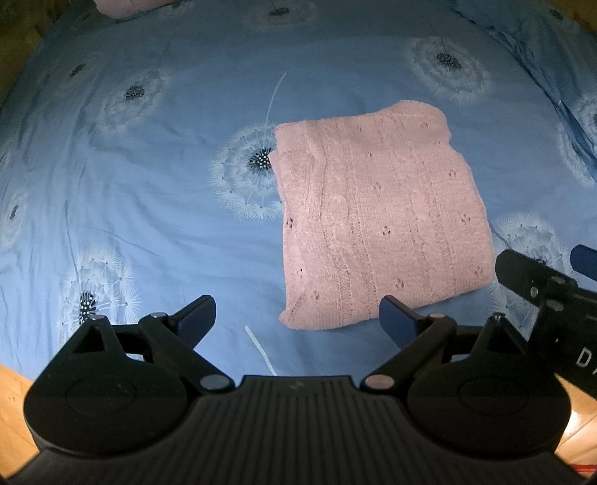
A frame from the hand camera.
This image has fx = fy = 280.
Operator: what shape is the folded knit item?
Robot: It's roughly rectangular, with slightly uneven edges and rounded corners.
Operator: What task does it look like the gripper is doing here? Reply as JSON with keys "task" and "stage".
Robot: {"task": "folding or handling a knitted garment or cloth", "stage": "item lies folded, gripper open and not holding it"}
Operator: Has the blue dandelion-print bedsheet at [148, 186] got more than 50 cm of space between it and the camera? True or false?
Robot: false
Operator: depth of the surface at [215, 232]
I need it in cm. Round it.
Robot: 32 cm
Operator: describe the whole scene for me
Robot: A folded pink cable-knit item lies on a blue sheet printed with white dandelions. A black gripper with two open fingers fills the bottom of the view, and a bit of another pink item shows at the top edge. Light wood-toned surface is visible in the lower corners.
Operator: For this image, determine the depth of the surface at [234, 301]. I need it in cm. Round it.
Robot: 29 cm
